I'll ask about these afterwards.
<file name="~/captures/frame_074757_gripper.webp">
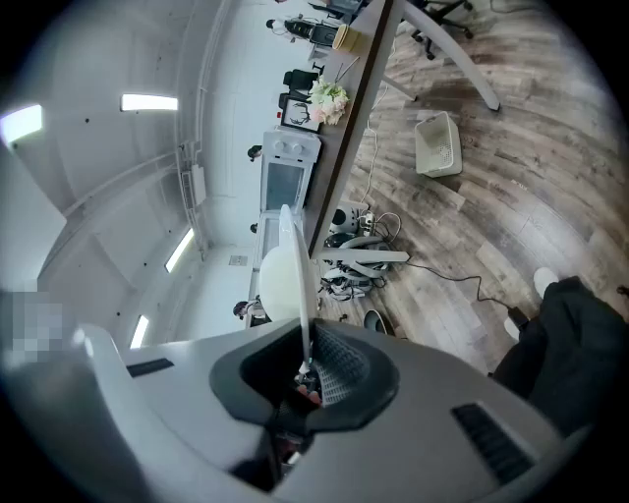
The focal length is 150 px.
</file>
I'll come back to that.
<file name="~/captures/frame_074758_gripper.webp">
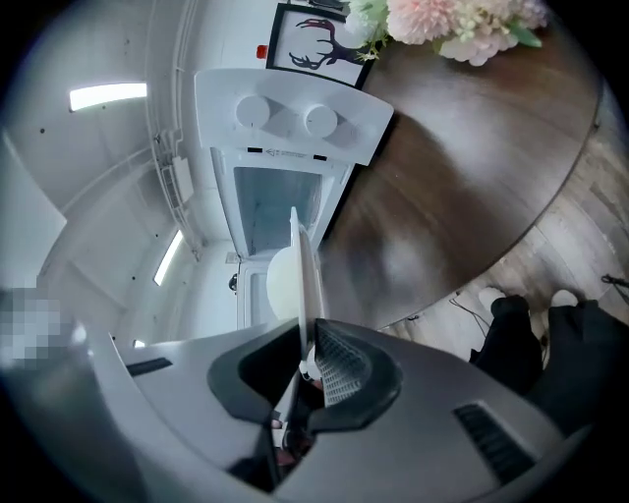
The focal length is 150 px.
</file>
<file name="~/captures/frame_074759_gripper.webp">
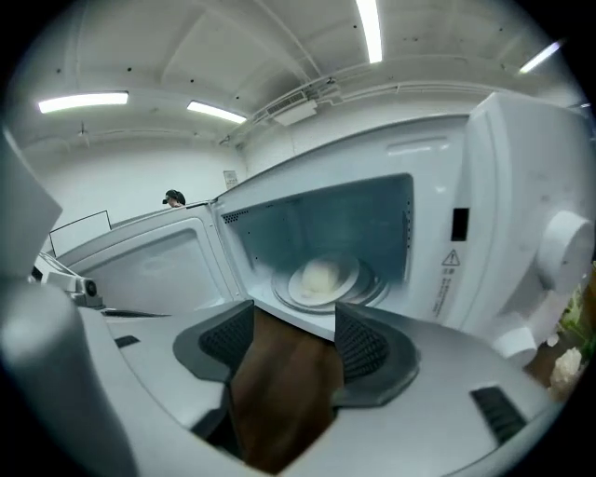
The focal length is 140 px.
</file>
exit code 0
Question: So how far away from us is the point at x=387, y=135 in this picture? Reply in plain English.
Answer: Depth: 0.071 metres.

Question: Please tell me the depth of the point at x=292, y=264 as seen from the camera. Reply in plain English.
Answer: The point at x=292, y=264 sits about 0.374 metres away.

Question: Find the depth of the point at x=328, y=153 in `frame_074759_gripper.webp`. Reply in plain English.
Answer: Roughly 0.100 metres.

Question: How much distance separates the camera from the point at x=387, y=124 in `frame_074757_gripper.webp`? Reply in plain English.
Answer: 1.199 metres, roughly.

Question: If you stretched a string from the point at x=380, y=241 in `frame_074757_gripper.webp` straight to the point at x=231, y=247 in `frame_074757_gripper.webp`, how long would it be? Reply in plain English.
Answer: Roughly 4.836 metres.

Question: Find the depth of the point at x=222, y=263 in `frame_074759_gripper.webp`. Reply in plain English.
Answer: Around 0.255 metres.

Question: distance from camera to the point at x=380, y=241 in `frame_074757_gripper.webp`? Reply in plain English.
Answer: It's 1.185 metres away.

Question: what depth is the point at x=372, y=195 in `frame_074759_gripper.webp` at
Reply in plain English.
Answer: 0.319 metres.

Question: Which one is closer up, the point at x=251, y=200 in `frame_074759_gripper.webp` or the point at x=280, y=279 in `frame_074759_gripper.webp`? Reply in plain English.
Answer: Going with the point at x=251, y=200 in `frame_074759_gripper.webp`.

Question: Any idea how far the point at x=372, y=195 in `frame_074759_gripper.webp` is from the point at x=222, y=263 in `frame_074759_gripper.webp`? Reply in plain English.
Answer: About 0.376 metres, straight-line.

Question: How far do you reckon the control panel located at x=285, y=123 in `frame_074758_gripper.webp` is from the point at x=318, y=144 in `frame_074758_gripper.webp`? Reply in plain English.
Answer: Close to 0.053 metres.

